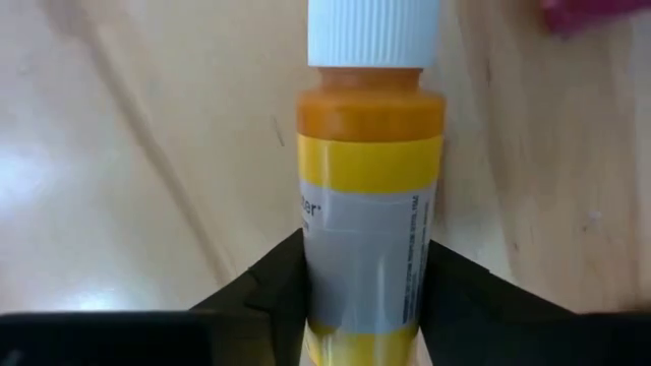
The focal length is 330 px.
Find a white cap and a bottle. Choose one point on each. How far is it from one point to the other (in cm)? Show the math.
White cap: at (367, 34), depth: about 6.1 cm
Bottle: at (369, 116), depth: about 6.3 cm
Gap in the image plane: about 1.5 cm
Depth gap = 6.3 - 6.1 = 0.2 cm
Distance = sqrt(gap in the image plane^2 + depth gap^2) = sqrt(1.5^2 + 0.2^2) = 1.5 cm
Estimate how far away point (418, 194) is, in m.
0.070
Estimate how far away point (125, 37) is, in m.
0.098
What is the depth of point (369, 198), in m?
0.068
